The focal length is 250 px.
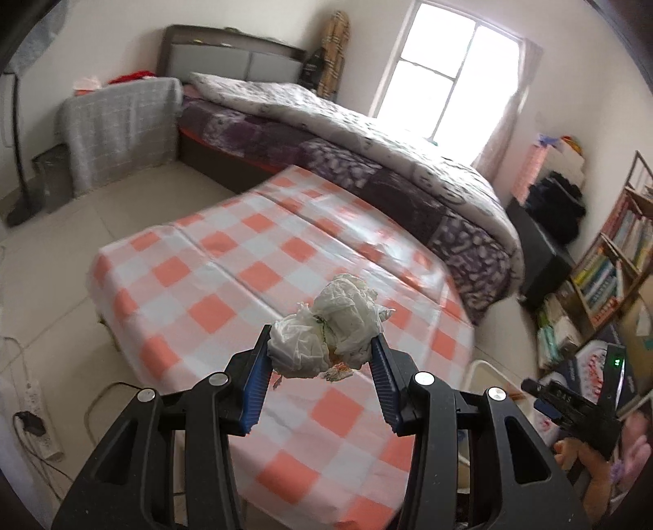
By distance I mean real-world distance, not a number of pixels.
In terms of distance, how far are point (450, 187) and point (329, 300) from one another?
31.75 inches

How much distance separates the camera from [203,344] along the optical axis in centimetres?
30.8

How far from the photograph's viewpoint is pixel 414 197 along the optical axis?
0.71 meters

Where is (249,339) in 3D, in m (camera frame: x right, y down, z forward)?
(-0.102, 0.098, 0.336)

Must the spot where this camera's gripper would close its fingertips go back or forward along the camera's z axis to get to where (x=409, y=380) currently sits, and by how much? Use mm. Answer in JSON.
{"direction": "back", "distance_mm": 53}

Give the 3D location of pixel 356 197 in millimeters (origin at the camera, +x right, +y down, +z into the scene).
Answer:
(108, -228, 756)

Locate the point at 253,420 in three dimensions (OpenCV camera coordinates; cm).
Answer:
(-2.2, 4.9, 6.9)

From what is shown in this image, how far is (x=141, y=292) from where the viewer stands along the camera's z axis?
1.069 ft

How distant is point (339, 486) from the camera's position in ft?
0.71

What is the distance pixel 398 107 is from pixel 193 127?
7.516 ft

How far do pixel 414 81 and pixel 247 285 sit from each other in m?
2.91

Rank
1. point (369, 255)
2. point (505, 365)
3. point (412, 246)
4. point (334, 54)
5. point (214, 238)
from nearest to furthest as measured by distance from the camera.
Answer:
point (214, 238), point (369, 255), point (412, 246), point (505, 365), point (334, 54)

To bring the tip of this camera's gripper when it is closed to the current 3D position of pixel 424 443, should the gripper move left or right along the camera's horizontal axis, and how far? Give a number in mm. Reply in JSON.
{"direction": "right", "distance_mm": 26}

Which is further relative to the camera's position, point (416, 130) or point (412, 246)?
point (416, 130)

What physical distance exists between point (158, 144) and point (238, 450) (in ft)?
4.82

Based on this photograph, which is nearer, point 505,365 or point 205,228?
point 205,228

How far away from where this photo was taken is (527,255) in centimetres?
125.7

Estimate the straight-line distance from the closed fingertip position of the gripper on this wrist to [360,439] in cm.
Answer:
23.6

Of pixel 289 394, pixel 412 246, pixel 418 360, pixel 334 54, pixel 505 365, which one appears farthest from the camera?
pixel 334 54

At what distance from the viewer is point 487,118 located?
1.83 meters

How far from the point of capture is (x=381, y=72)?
6.879ft

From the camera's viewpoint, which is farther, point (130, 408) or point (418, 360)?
point (418, 360)

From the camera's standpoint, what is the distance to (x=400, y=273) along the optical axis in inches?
21.34

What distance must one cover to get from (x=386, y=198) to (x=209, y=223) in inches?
20.26

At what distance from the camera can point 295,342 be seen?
0.10m

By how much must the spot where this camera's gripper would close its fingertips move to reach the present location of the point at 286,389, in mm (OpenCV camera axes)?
(-45, 120, 167)

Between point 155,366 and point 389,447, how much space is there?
332mm
